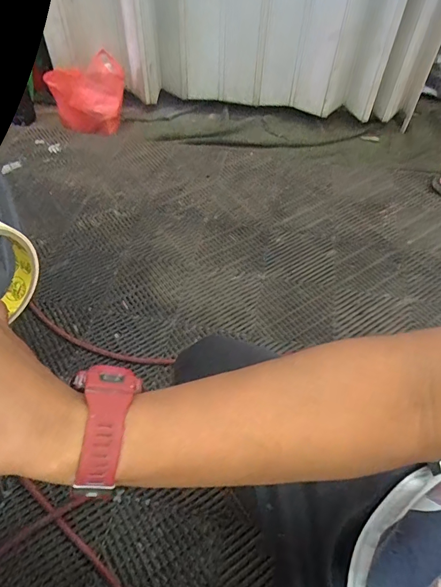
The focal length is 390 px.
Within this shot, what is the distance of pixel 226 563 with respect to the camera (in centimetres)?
67.0

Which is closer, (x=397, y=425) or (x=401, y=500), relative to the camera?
(x=397, y=425)

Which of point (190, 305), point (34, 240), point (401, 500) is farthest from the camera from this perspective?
point (34, 240)

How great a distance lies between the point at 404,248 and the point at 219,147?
0.76 meters

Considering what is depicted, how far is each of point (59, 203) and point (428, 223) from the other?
1.17 m

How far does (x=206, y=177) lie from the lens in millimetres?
1352

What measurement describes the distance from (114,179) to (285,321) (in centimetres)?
77.4

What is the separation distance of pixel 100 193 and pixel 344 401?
1.21 m

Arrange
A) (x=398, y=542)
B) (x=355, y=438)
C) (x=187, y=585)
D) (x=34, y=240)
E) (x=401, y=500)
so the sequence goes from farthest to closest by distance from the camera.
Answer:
(x=34, y=240)
(x=187, y=585)
(x=401, y=500)
(x=398, y=542)
(x=355, y=438)

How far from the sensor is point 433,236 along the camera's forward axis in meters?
1.18

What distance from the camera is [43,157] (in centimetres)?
140.0

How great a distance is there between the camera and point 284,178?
137.9cm

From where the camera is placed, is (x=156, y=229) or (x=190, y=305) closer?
(x=190, y=305)

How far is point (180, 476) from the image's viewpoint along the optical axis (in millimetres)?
235

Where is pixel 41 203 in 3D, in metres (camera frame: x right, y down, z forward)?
(-0.576, -0.290, 1.251)

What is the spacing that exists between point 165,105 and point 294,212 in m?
0.84

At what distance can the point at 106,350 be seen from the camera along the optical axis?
0.91m

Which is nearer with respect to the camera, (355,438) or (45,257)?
(355,438)

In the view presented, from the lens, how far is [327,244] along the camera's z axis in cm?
116.1

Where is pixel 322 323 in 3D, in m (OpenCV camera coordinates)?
(0.262, 0.077, 0.993)

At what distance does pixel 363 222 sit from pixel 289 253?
11.26 inches

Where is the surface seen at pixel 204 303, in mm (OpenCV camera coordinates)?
(-43, 27, 1020)

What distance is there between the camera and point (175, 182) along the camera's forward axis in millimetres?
1343
